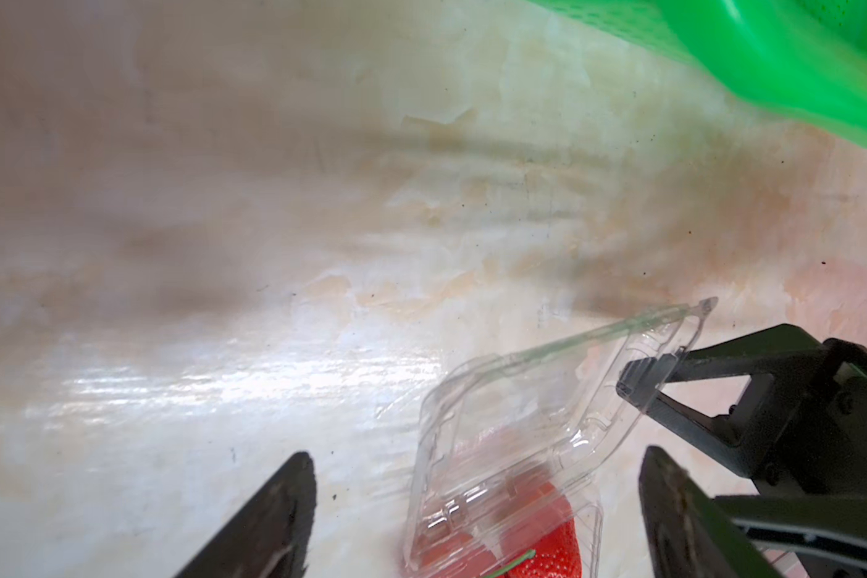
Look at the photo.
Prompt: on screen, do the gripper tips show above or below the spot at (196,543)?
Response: Above

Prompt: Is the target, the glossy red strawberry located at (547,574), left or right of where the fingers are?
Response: Right

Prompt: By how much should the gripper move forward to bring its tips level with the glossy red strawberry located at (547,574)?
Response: About 4.2 centimeters

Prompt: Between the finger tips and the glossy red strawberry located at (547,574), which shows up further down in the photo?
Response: The glossy red strawberry located at (547,574)

